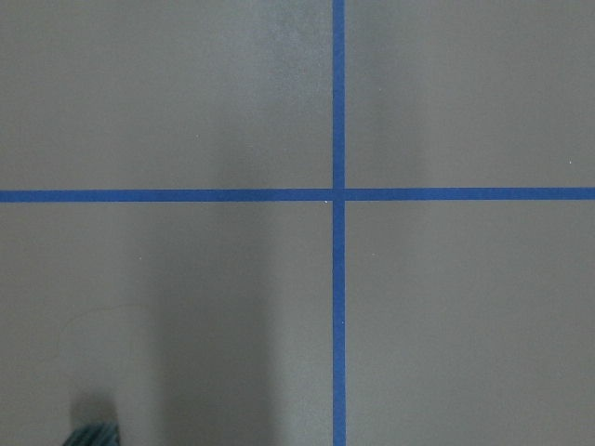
1. How far is point (128, 430) from where the picture was taken?
approximately 0.340 metres
2. How far away does point (6, 146) sit from the point where this was shot?
approximately 0.352 metres
3. Please report the distance between the lens and point (170, 193).
approximately 0.346 metres
